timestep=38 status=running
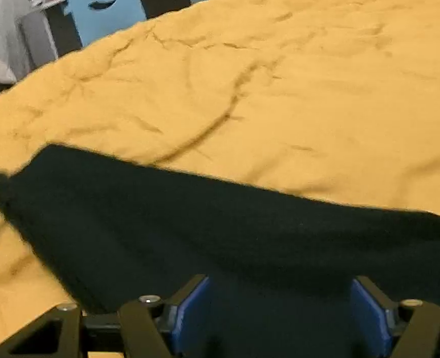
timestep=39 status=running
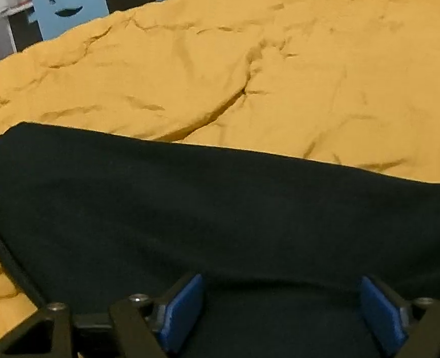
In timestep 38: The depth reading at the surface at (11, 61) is 236.6 centimetres.
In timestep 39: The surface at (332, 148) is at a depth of 23.4 centimetres.
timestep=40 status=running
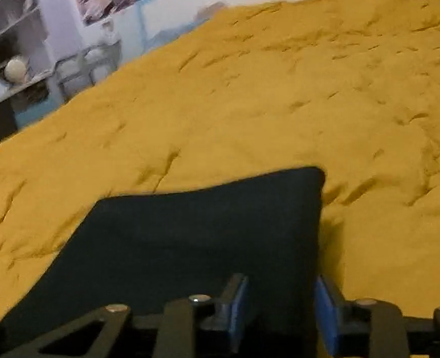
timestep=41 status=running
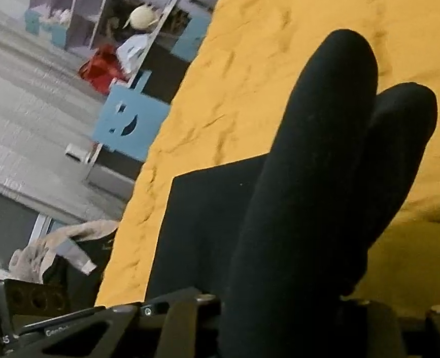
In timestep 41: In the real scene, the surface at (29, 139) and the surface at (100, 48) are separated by 101.7 centimetres, point to point.
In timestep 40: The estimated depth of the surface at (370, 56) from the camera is 84.2 centimetres.
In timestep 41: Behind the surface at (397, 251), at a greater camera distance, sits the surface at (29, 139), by 274.4 centimetres.
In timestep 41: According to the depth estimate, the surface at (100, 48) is 320.5 centimetres from the camera.
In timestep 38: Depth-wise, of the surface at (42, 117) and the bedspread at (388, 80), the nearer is the bedspread at (388, 80).
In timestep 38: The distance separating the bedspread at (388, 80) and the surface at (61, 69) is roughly 61.1 centimetres.
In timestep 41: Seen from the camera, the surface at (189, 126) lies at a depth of 95.5 centimetres.
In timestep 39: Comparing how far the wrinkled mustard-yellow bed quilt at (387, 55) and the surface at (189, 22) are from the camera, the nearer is the wrinkled mustard-yellow bed quilt at (387, 55).
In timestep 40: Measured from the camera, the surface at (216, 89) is 102.8 centimetres away.
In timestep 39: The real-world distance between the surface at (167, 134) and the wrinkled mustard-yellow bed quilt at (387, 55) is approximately 25.3 centimetres.
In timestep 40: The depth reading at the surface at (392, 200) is 30.1 centimetres.
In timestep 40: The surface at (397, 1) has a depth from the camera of 121.2 centimetres.
